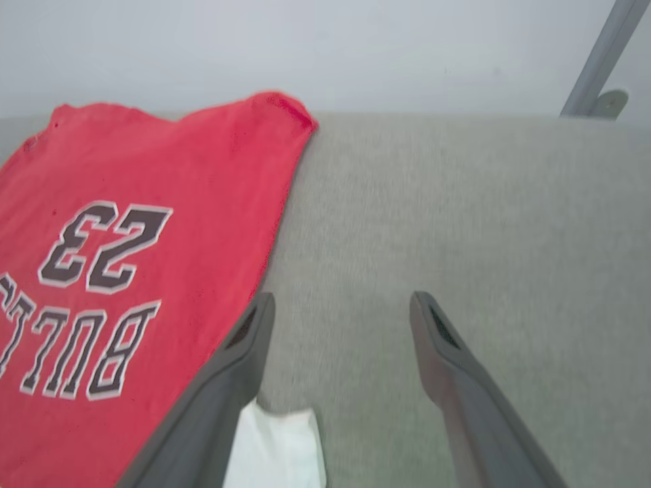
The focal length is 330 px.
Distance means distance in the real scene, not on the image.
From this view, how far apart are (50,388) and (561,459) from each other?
331mm

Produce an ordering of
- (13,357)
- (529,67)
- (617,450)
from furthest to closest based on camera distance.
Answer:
(529,67), (13,357), (617,450)

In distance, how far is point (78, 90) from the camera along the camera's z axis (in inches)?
23.08

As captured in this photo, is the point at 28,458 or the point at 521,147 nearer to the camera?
the point at 28,458

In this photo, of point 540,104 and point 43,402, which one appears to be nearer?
point 43,402

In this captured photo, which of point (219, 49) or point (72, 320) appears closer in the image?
point (72, 320)

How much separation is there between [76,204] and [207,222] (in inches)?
5.57

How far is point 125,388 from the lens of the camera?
0.227 meters

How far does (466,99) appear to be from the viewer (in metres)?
0.473

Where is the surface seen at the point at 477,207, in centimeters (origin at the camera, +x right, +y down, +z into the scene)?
(12.3, -2.9, 26.8)

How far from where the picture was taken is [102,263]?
280 mm

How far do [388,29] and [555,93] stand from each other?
0.799 ft

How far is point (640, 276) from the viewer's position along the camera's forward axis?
22.5cm

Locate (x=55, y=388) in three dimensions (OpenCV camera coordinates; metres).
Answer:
(-0.189, 0.101, 0.234)

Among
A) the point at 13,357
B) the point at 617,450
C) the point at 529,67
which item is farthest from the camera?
the point at 529,67

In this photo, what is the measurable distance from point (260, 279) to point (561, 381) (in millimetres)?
211

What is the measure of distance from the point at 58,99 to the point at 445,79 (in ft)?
2.213

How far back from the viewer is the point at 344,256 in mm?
259

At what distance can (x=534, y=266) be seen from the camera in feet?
0.777

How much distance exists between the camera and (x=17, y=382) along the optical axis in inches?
9.50

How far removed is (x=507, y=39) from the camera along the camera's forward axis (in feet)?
1.292

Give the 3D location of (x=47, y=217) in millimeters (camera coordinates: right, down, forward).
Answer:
(-264, -25, 318)

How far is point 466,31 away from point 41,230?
508 millimetres
